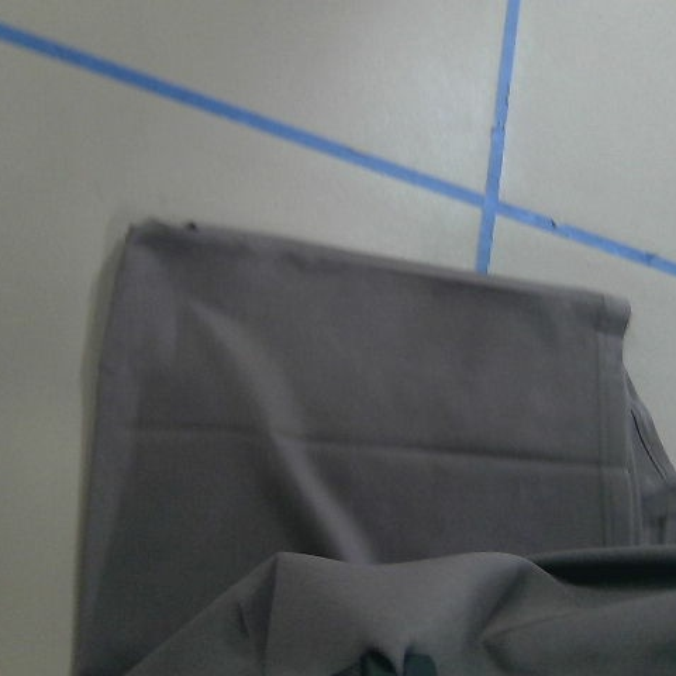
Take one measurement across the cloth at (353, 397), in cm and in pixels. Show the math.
Real size ≈ 34.0 cm
Edge pixels: (92, 458), (623, 335)
Size in pixels = sqrt((623 - 92)^2 + (458 - 335)^2) = 545 px
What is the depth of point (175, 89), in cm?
38.3
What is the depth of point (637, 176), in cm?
48.3
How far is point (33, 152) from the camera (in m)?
0.351
